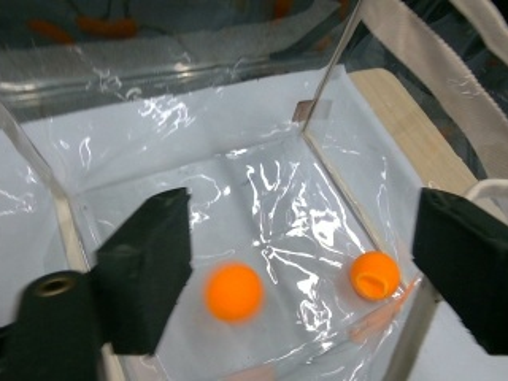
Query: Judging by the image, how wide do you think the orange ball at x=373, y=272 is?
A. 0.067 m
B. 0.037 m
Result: B
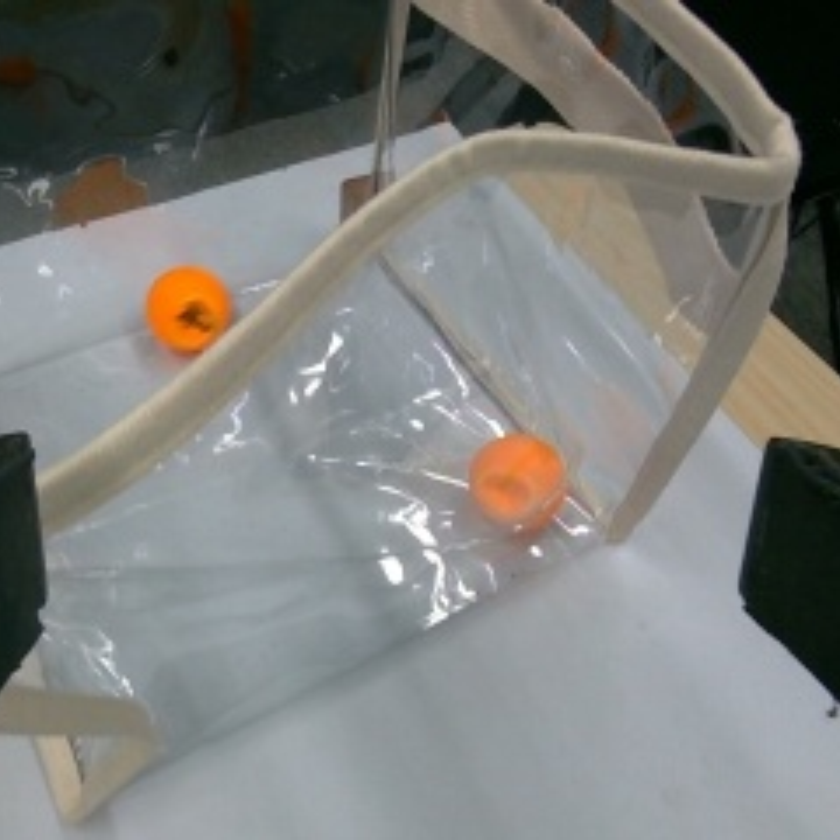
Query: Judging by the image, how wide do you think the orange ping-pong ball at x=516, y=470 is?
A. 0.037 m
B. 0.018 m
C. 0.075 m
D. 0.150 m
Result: A
